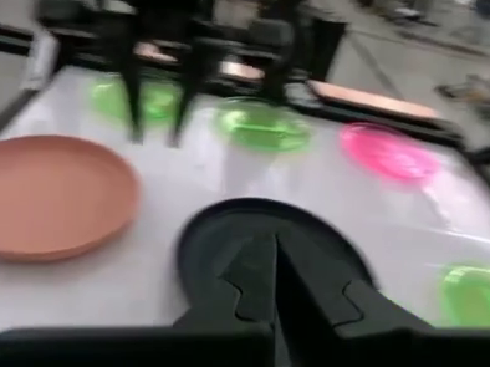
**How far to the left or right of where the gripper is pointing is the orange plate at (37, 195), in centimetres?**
Something like 21.2 centimetres to the left.

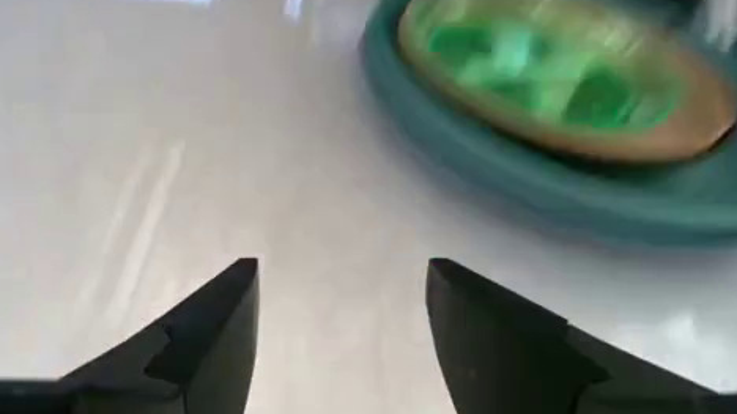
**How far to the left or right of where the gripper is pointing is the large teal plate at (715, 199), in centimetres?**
Something like 19.8 centimetres to the right.

